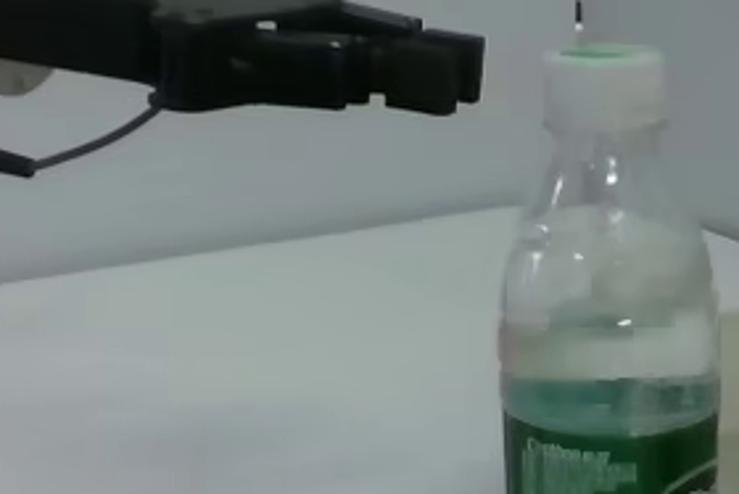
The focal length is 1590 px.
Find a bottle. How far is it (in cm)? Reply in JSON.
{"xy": [608, 339], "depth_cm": 41.3}
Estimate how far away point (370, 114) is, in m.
0.976
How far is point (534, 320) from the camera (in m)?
0.421
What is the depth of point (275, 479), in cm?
60.8
